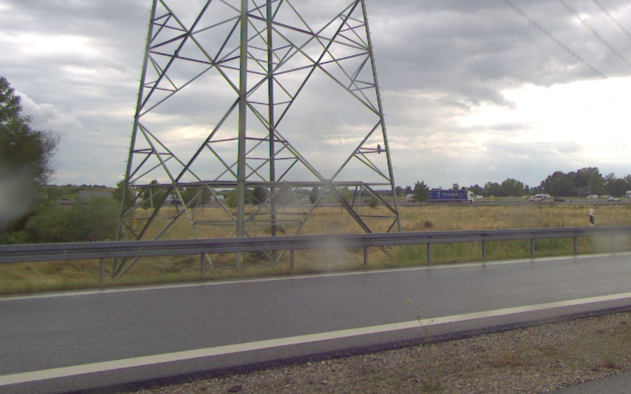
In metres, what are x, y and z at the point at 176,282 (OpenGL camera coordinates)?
(-2.56, -1.53, -10.46)

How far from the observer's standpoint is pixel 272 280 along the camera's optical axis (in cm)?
1219

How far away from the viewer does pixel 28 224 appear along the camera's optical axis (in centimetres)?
4209

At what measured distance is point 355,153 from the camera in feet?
94.4

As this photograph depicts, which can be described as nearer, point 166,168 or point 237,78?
point 237,78

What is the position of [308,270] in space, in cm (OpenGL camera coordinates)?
(-13, -157, -1231)

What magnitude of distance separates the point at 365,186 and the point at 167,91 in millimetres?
11137

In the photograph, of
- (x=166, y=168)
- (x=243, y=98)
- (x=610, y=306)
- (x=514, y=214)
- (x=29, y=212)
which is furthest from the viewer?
(x=514, y=214)

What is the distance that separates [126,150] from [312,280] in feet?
58.8

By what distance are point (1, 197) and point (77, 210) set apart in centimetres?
604

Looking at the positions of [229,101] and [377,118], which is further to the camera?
[377,118]

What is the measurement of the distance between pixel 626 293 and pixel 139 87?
80.5 feet

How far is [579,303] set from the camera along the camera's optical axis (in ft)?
25.0

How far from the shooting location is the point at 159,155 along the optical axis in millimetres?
25402

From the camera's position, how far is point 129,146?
89.4 ft

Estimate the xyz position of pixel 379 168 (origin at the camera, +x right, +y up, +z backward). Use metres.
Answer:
(3.16, 1.35, -26.87)

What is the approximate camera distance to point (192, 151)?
23.2 m

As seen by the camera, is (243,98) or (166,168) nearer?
(243,98)

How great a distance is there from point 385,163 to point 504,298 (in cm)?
1965

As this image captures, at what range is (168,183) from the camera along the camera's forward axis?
24315 mm

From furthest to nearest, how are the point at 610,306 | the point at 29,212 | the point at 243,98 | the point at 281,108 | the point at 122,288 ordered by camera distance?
the point at 29,212 > the point at 281,108 > the point at 243,98 > the point at 122,288 > the point at 610,306

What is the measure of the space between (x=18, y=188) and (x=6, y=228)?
761cm

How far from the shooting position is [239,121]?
69.2ft
